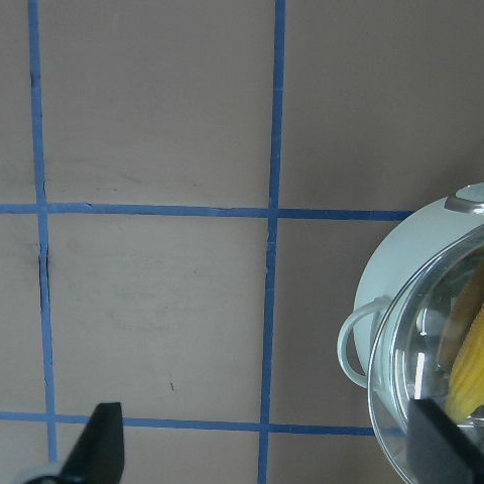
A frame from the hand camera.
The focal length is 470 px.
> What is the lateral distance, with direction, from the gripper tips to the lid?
right: 0.198 meters
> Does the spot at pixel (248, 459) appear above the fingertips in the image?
no
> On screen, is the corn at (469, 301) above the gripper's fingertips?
yes
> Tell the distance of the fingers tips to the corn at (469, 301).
0.353 meters
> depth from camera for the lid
0.423 meters
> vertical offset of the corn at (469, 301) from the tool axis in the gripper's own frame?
down: 0.027 meters
